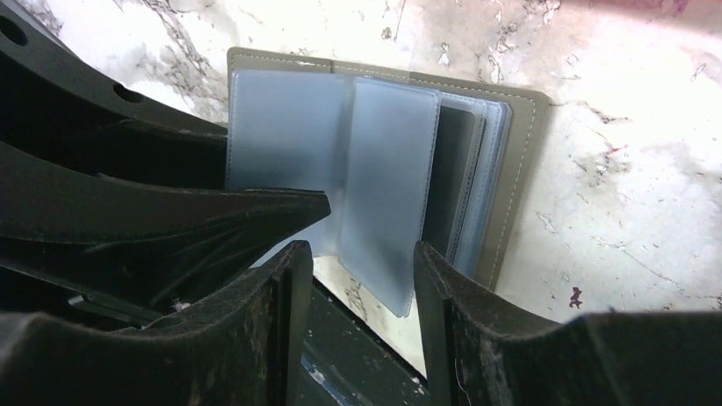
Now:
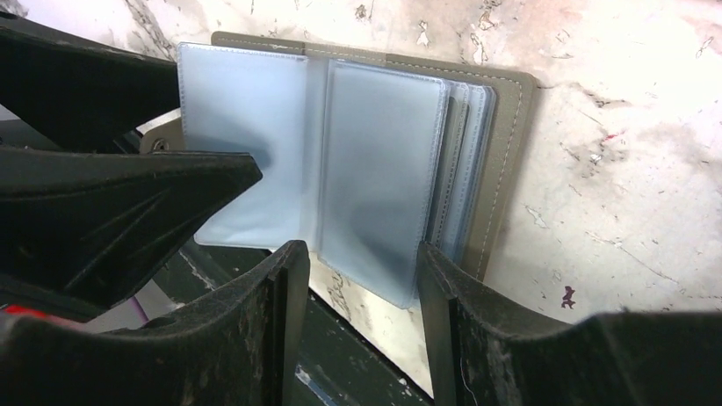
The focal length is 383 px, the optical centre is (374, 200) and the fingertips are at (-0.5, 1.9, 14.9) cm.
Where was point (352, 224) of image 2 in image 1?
[367, 228]
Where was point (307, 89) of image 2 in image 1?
[338, 106]
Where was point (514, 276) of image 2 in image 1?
[525, 277]
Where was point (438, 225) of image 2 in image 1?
[455, 228]
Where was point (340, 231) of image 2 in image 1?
[356, 235]
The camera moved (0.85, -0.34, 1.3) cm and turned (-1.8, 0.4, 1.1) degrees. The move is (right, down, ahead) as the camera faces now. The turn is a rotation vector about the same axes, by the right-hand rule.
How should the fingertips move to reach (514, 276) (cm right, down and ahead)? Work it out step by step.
In image 1: (525, 277)
Lens distortion: small
With the camera's turn undone = (525, 277) rotated by (1.8, -0.4, -1.1) degrees = (522, 262)
Disparity in y = 262 - 276 = -14 px
Pixels from centre = 262 - 200 = 62 px
Depth = (focal length × move down - pixels from centre × move ahead) / disparity = (383 × (-0.34) - 62 × 1.3) / (-14) = (-130.22 - 80.6) / (-14) = -210.82 / (-14) = 15.1 cm
Right of the camera = (x - centre x) × depth / focal length = (514 - 374) × 15.1 / 383 = 5.5 cm
Down from the camera = (y - centre y) × depth / focal length = (276 - 200) × 15.1 / 383 = 3.0 cm
Offset = (right, down, depth) - fingertips = (5.5, 3.0, 15.1) - (-0.5, 1.9, 14.9) = (6.0, 1.1, 0.2) cm
Between the fingers? no
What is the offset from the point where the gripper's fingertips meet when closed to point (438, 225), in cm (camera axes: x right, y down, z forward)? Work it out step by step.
In image 1: (455, 228)
Lens distortion: small
With the camera's turn undone = (455, 228) rotated by (1.8, -0.4, -1.1) degrees = (452, 214)
Disparity in x = 452 - 438 = 14 px
Pixels from centre = 452 - 374 = 78 px
Depth = (focal length × move right - pixels from centre × move ahead) / disparity = (383 × 0.85 - 78 × 1.3) / 14 = (325.55 - 101.4) / 14 = 224.15 / 14 = 16.0 cm
Right of the camera = (x - centre x) × depth / focal length = (438 - 374) × 16.0 / 383 = 2.7 cm
Down from the camera = (y - centre y) × depth / focal length = (225 - 200) × 16.0 / 383 = 1.0 cm
Offset = (right, down, depth) - fingertips = (2.7, 1.0, 16.0) - (-0.5, 1.9, 14.9) = (3.2, -0.9, 1.1) cm
Between the fingers? maybe
